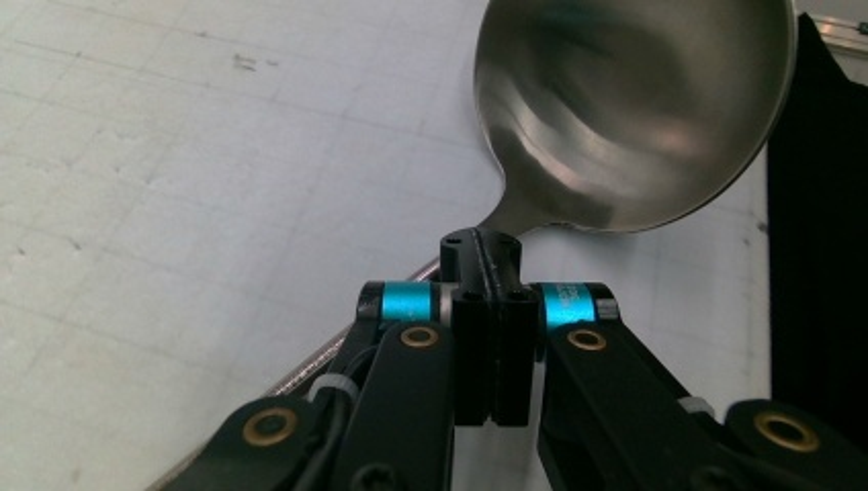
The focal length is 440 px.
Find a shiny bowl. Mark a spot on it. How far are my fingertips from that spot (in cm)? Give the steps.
Where the fingertips would meet: at (474, 270), depth: about 11.2 cm
Shiny bowl: at (637, 105), depth: about 9.6 cm
Ahead = object depth - fingertip depth = 9.6 - 11.2 = -1.6 cm
Right of the fingertips: about 3.4 cm
Down from the fingertips: about -3.7 cm
Straight-line distance = sqrt(ahead^2 + right^2 + down^2) = sqrt((-1.6)^2 + 3.4^2 + (-3.7)^2) = 5.3 cm
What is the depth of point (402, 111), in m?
0.134
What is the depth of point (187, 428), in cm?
9.9
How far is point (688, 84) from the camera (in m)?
0.089
